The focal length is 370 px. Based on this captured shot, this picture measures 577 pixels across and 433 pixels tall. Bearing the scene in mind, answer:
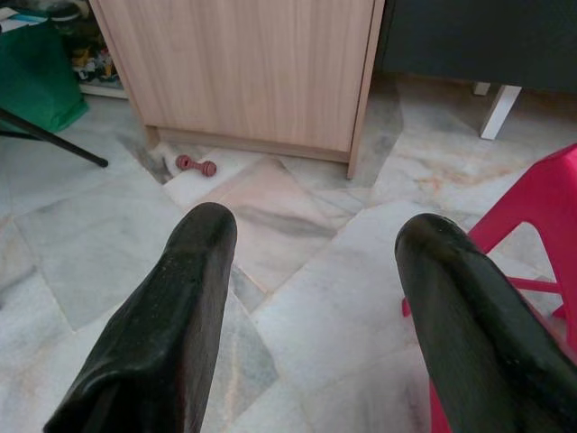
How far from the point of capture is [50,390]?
0.62 meters

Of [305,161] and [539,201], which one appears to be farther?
[305,161]

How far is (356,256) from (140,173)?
592 mm

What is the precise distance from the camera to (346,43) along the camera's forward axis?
2.255 feet

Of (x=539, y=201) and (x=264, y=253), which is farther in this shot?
(x=264, y=253)

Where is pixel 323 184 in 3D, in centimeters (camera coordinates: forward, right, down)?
(93.6, 8.2, -7.7)

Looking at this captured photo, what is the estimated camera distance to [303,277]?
30.03 inches

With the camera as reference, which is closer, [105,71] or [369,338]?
[369,338]

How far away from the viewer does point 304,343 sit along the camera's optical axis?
67.2 centimetres

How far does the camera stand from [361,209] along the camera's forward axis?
34.68 inches

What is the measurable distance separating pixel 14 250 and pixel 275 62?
699 mm

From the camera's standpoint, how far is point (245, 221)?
2.809 feet

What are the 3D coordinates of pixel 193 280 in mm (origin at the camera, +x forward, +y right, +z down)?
(66, -18, 12)

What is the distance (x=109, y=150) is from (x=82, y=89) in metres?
0.30

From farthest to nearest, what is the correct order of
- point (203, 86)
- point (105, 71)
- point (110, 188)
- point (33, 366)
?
point (105, 71) > point (110, 188) > point (203, 86) > point (33, 366)

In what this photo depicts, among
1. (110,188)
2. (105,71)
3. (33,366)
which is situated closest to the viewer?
(33,366)

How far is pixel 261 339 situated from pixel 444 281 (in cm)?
64.4

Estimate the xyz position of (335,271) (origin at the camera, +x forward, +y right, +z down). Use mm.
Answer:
(773, 94, 118)

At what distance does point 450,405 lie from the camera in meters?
0.07

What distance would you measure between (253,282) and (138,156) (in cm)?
51.2

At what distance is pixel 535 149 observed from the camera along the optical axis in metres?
1.03

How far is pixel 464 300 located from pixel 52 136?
3.008ft

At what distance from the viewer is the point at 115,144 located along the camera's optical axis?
3.377ft
